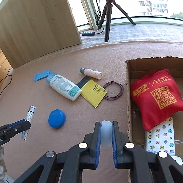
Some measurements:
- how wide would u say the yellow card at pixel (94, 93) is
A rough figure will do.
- ~50 millimetres
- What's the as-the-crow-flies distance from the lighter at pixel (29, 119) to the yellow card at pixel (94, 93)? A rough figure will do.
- ~171 millimetres
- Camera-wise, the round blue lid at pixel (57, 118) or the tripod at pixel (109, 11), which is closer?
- the round blue lid
